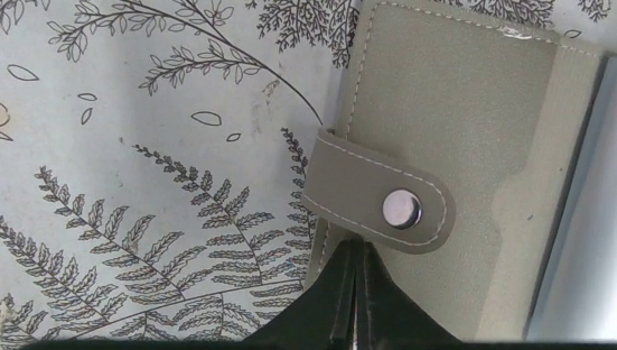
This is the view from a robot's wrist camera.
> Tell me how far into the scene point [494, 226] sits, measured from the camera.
Approx. 146 millimeters
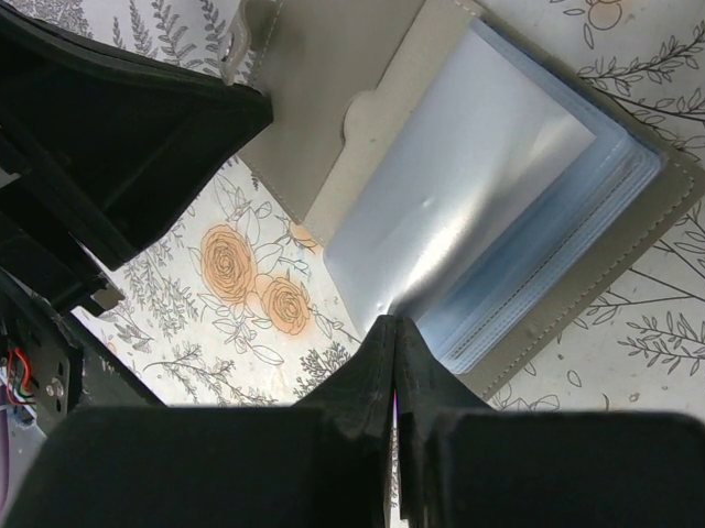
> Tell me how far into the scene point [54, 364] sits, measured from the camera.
Approx. 352 millimeters
